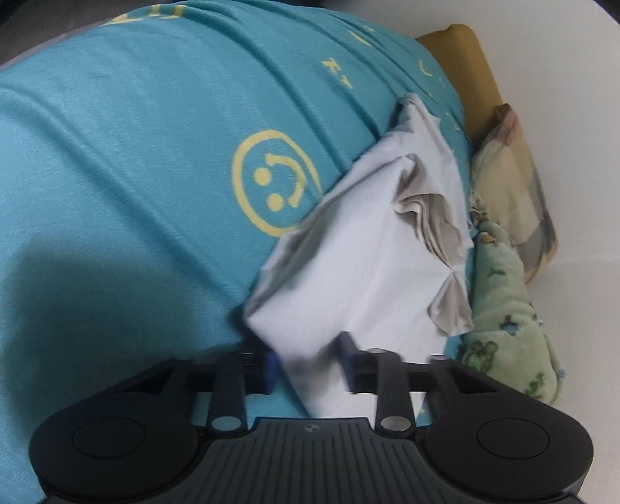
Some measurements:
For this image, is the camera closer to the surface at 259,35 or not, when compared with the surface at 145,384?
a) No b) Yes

a

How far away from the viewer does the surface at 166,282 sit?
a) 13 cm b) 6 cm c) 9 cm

a

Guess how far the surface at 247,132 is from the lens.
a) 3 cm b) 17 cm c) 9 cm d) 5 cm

b

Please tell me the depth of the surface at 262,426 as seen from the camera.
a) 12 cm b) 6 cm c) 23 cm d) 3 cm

b

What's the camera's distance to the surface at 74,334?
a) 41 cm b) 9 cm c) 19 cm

b

